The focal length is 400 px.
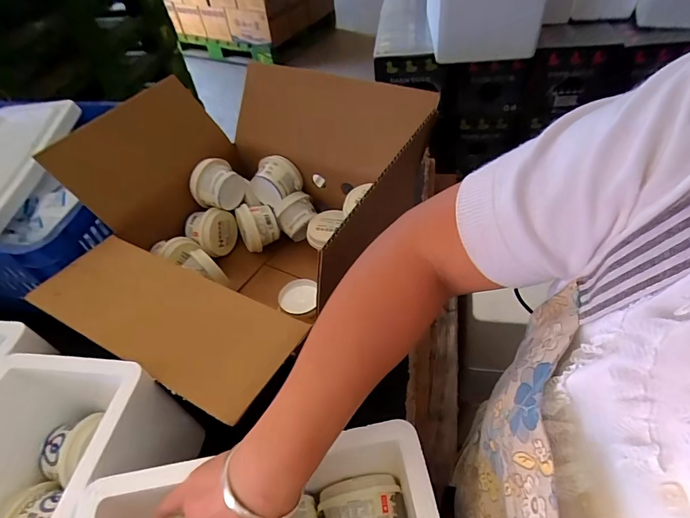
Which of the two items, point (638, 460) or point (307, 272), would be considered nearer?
point (638, 460)

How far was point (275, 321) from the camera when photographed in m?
0.470

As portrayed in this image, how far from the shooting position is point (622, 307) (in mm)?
200

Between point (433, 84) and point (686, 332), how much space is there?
3.105 feet

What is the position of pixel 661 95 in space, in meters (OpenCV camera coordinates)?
(0.153, -0.078, 0.193)

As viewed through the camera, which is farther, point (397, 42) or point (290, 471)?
point (397, 42)

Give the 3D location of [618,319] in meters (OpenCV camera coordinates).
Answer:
(0.140, 0.031, 0.198)

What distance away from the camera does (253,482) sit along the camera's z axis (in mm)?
270

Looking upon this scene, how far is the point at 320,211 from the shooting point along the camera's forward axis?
0.742m

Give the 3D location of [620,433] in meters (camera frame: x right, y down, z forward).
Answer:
(0.136, 0.086, 0.187)

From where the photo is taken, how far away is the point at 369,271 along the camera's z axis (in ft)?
1.004

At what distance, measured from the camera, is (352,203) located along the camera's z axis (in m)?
0.603

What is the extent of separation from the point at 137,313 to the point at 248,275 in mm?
243

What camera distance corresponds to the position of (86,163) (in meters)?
0.623

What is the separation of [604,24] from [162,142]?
1029 mm

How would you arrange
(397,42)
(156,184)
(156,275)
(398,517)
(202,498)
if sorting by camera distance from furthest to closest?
1. (397,42)
2. (156,184)
3. (156,275)
4. (398,517)
5. (202,498)

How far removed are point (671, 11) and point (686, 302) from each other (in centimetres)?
106.3

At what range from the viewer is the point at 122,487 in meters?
0.332

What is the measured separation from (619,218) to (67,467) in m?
0.563

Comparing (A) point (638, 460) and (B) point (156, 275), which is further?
(B) point (156, 275)

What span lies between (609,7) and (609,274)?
43.01 inches

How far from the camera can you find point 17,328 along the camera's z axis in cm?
46.5

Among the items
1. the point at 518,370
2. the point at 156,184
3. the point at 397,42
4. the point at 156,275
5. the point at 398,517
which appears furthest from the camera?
the point at 397,42
